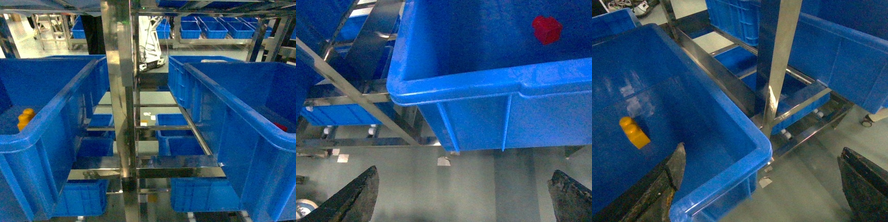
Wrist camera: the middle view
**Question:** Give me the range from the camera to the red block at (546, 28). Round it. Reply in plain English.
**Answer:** The camera is 15 inches from the red block at (546, 28).

